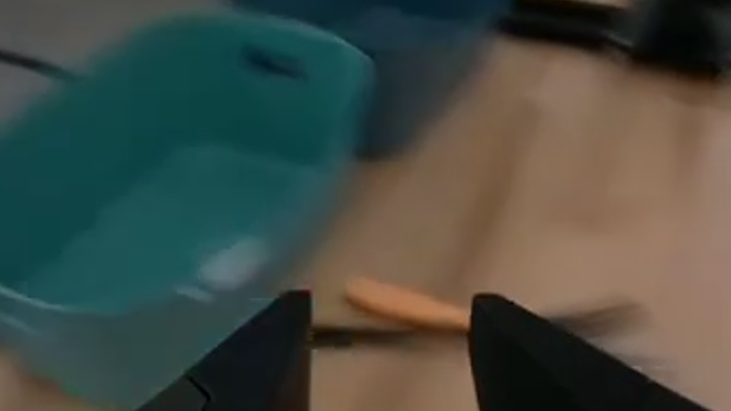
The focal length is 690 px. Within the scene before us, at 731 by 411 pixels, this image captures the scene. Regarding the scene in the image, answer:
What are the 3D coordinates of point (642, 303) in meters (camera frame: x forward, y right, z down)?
(0.453, 0.179, 0.064)

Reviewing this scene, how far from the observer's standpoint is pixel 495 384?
0.093 metres

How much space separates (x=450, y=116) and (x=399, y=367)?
27.5 centimetres

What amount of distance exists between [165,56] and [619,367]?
1.609 ft

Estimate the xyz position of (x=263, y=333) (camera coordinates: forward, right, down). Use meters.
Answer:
(0.087, -0.013, 0.016)

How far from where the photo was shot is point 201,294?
34.5 centimetres

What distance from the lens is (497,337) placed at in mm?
91

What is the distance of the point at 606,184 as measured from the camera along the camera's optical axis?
54.4 cm

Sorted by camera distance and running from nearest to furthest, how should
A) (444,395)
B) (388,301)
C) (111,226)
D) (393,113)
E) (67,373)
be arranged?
(67,373) < (444,395) < (388,301) < (111,226) < (393,113)

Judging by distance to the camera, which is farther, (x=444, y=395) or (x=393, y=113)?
(x=393, y=113)

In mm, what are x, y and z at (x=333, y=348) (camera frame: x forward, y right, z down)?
(429, -20, 89)

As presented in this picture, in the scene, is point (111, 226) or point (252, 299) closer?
point (252, 299)

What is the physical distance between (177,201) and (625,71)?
43.8 centimetres

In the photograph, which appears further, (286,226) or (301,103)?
(301,103)

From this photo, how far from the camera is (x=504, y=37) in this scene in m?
0.730

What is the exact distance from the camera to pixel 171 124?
1.781 ft

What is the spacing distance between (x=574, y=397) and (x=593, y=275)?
423mm

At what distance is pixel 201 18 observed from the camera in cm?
51.2

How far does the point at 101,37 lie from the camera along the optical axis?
8.501 ft

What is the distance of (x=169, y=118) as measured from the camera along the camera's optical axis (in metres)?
0.540

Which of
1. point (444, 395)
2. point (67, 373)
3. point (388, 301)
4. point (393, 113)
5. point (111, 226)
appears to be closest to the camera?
point (67, 373)

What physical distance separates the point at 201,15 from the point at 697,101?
1.445 feet

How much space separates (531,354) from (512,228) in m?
0.434
